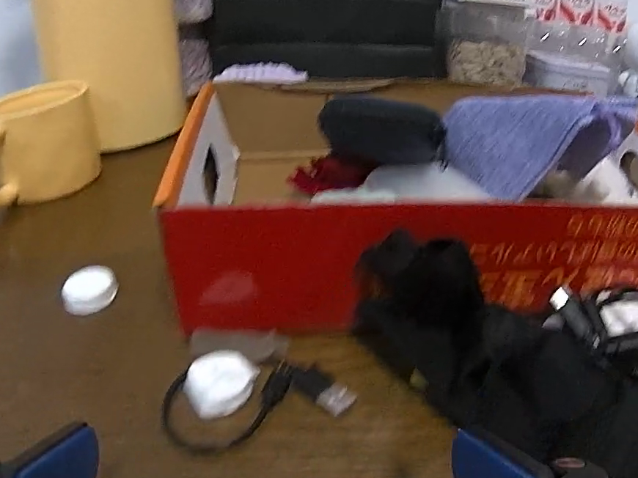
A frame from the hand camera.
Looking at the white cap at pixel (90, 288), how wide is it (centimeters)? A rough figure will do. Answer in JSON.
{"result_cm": 3}

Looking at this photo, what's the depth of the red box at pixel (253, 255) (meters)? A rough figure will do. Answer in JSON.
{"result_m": 0.23}

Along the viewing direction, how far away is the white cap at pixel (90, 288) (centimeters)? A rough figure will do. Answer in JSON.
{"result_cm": 28}

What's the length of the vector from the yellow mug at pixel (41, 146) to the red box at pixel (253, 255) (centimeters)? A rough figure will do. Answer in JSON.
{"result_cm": 25}

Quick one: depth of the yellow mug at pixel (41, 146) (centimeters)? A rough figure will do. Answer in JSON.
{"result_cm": 38}

